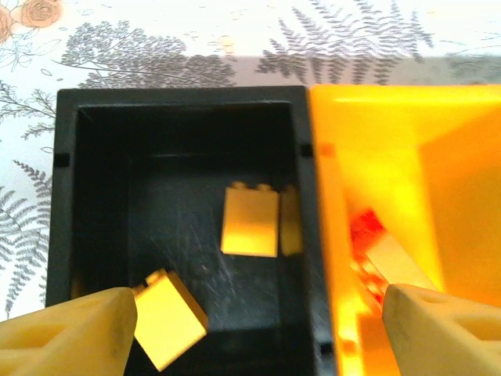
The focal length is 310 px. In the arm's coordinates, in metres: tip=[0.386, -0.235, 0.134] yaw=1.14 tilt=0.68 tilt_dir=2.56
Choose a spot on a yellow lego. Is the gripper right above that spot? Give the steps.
Yellow lego: at (173, 320)
Going straight down, the gripper lands at: (237, 277)
Error right in the image ≈ -0.037 m
Error up in the image ≈ -0.022 m
Image right, in the arm's axes = (cos(yaw), sin(yaw)) = (cos(1.14), sin(1.14)) = (0.418, 0.909)
Image up, in the arm's axes = (-sin(yaw), cos(yaw)) = (-0.909, 0.418)
Move = error right * image right + error up * image up = -0.037 * (0.418, 0.909) + (-0.022) * (-0.909, 0.418) = (0.005, -0.043) m
New position = tip + move = (0.386, -0.235) + (0.005, -0.043) = (0.391, -0.278) m
Length of the move = sqrt(0.005^2 + (-0.043)^2) = 0.043 m
Lined up (within 0.02 m)? 0.043 >= 0.02, so no
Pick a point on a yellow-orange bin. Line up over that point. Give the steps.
Yellow-orange bin: at (411, 153)
Going straight down, the gripper lands at: (237, 277)
Error right in the image ≈ 0.131 m
Error up in the image ≈ 0.088 m
Image right, in the arm's axes = (cos(yaw), sin(yaw)) = (cos(1.14), sin(1.14)) = (0.418, 0.909)
Image up, in the arm's axes = (-sin(yaw), cos(yaw)) = (-0.909, 0.418)
Move = error right * image right + error up * image up = 0.131 * (0.418, 0.909) + 0.088 * (-0.909, 0.418) = (-0.025, 0.156) m
New position = tip + move = (0.386, -0.235) + (-0.025, 0.156) = (0.361, -0.079) m
Length of the move = sqrt((-0.025)^2 + 0.156^2) = 0.158 m
Already lined up (within 0.02 m)? 0.158 >= 0.02, so no
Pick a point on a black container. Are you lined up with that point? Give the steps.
Black container: at (146, 160)
Going straight down, the gripper lands at: (237, 277)
Error right in the image ≈ -0.064 m
Error up in the image ≈ 0.080 m
Image right, in the arm's axes = (cos(yaw), sin(yaw)) = (cos(1.14), sin(1.14)) = (0.418, 0.909)
Image up, in the arm's axes = (-sin(yaw), cos(yaw)) = (-0.909, 0.418)
Move = error right * image right + error up * image up = -0.064 * (0.418, 0.909) + 0.080 * (-0.909, 0.418) = (-0.099, -0.025) m
New position = tip + move = (0.386, -0.235) + (-0.099, -0.025) = (0.287, -0.260) m
Length of the move = sqrt((-0.099)^2 + (-0.025)^2) = 0.102 m
Lined up (within 0.02 m)? 0.102 >= 0.02, so no
